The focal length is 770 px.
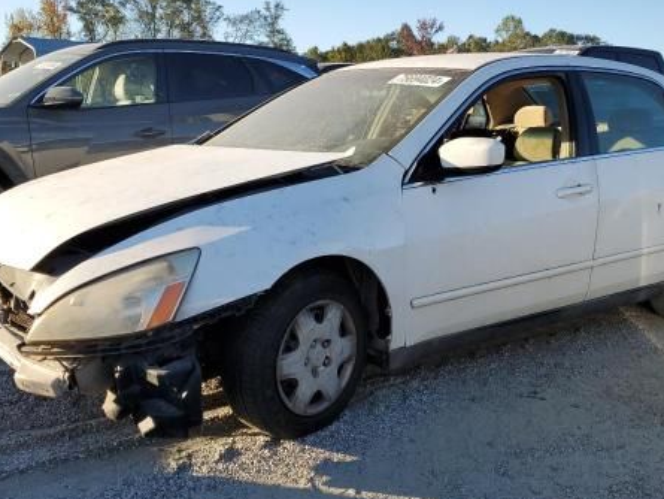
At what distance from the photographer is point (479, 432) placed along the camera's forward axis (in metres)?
3.52

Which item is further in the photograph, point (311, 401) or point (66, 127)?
point (66, 127)

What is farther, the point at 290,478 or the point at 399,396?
the point at 399,396

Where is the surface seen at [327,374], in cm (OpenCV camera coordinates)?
(-2, 55, 338)

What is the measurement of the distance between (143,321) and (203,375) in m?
0.47

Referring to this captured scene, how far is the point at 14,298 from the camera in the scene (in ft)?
11.0

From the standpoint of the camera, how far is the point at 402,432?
348 cm

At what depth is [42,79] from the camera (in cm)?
651

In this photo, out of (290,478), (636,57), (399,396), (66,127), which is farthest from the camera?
(636,57)

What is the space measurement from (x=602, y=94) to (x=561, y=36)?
216 feet

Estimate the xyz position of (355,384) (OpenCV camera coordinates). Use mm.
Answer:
(109, 620, 3524)

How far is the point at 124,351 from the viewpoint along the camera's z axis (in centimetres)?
281

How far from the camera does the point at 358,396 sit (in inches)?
152

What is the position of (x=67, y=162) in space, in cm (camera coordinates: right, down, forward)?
(-219, -72, 649)

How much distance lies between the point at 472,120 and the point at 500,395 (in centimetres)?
168

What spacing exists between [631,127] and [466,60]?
1171 millimetres

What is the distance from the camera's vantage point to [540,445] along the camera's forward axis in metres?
3.41

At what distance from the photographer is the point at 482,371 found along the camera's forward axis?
167 inches

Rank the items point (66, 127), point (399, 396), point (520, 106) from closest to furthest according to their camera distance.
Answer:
point (399, 396), point (520, 106), point (66, 127)

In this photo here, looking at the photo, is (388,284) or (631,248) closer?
(388,284)

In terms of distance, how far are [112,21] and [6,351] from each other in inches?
1872

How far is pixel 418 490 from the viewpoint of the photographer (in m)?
3.00

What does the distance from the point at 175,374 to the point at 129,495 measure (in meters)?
0.53
